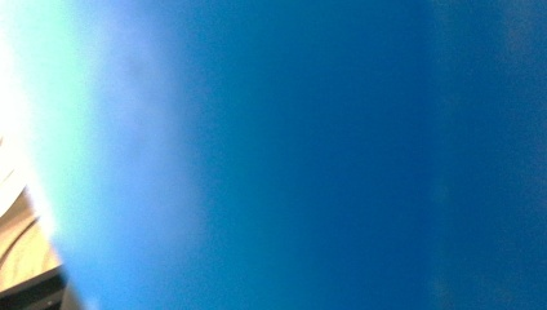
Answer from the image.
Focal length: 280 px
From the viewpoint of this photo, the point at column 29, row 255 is 26.8 cm away.
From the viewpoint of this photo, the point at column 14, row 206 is 29.9 cm away.
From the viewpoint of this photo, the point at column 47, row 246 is 27.8 cm away.
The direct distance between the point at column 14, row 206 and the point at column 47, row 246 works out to 6.6 cm.
